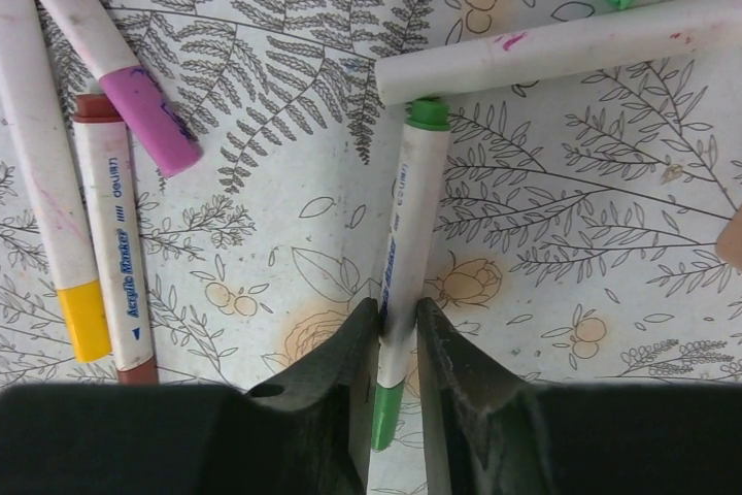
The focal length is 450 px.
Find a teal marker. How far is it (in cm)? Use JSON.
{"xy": [424, 131], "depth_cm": 11.7}
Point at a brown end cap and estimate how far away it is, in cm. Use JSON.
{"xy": [96, 112], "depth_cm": 12.6}
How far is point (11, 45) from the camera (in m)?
0.120
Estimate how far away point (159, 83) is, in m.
0.131
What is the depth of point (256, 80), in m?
0.128
